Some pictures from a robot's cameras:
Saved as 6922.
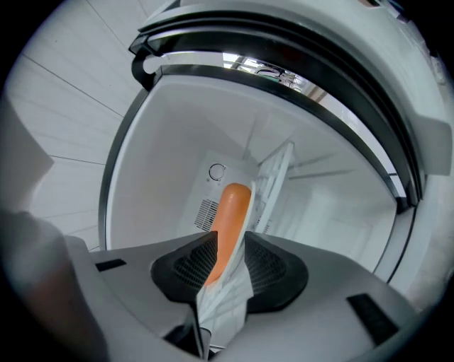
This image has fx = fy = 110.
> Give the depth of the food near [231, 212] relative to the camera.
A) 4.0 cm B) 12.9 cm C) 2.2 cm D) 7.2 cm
B
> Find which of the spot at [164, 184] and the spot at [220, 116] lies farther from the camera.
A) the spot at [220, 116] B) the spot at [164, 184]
B
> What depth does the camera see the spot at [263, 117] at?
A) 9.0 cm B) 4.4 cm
A
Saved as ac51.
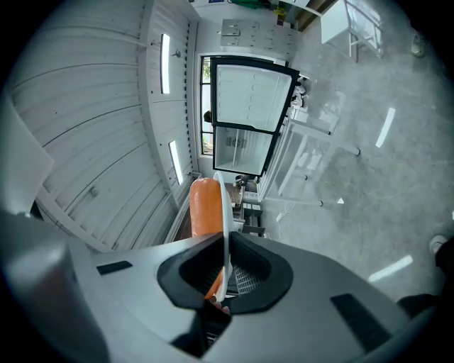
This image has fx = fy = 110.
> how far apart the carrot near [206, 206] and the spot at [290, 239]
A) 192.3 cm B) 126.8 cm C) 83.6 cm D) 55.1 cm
A
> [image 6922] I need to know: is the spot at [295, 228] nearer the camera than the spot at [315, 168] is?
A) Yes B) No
B
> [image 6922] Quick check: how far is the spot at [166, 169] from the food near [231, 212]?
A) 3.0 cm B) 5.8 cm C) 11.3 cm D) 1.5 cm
C
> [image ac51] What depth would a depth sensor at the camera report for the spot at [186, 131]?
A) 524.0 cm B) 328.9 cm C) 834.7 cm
B
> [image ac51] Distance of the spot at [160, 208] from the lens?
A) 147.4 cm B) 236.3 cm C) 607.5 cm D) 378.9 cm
B
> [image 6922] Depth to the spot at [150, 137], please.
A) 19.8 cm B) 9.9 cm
B
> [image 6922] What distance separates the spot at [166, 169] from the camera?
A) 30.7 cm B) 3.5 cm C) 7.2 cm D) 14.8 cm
D
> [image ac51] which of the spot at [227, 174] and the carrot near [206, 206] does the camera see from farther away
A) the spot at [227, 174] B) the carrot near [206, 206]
A
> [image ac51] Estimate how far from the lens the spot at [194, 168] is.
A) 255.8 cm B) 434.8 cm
B
